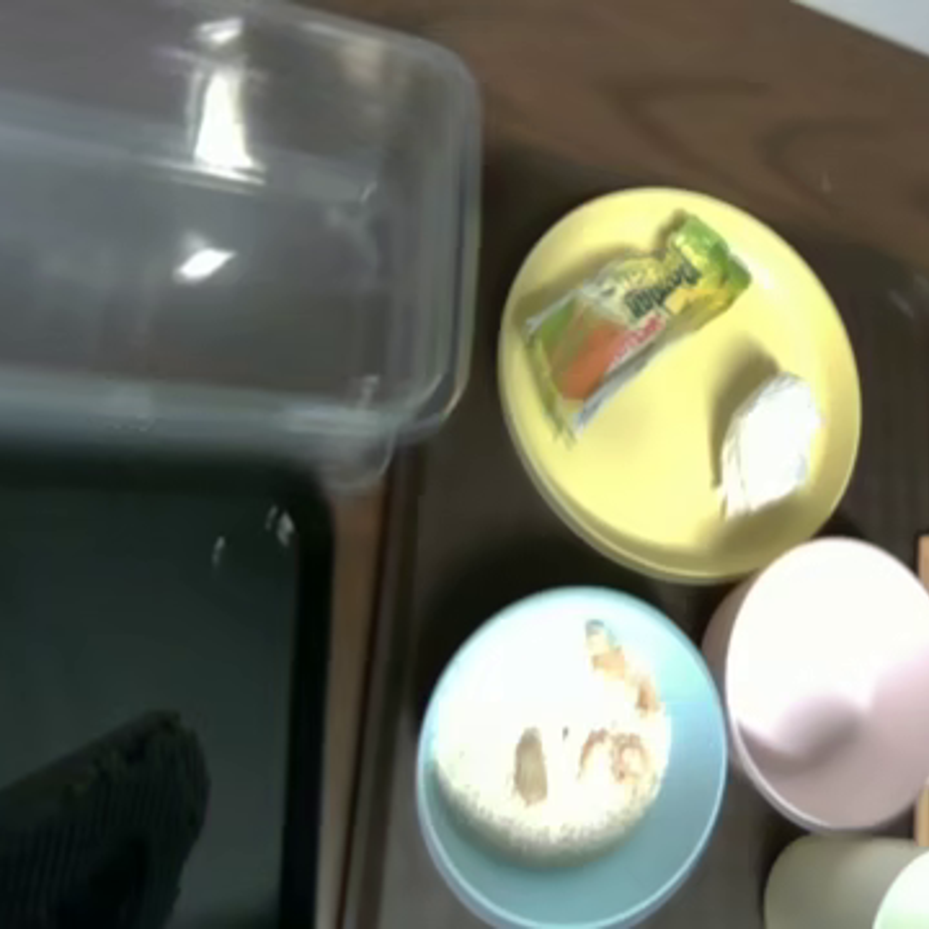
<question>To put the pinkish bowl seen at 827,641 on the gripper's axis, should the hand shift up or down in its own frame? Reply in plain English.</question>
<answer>To aim directly at the pinkish bowl seen at 827,641, the end effector must shift, in its own frame, down.</answer>
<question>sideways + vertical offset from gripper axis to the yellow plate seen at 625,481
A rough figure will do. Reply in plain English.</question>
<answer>To line the gripper up with the yellow plate seen at 625,481 in its own frame, it should move 0.02 m to the right and 0.10 m down.</answer>
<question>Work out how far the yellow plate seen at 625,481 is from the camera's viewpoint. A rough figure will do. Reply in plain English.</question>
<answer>From the look of it, the yellow plate is 0.38 m from the camera.</answer>
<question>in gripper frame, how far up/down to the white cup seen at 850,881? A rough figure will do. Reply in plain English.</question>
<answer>The up/down move of the end effector in its own frame that lines it up with the white cup seen at 850,881 is 0.21 m down.</answer>
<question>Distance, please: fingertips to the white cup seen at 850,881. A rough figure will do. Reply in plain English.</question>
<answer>The gap between the jaw tips and the white cup seen at 850,881 is about 0.28 m.</answer>
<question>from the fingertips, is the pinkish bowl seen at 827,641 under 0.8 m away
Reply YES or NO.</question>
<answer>YES</answer>
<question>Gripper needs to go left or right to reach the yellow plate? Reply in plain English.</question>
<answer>To bring the tool in line with the yellow plate, nudge it right.</answer>
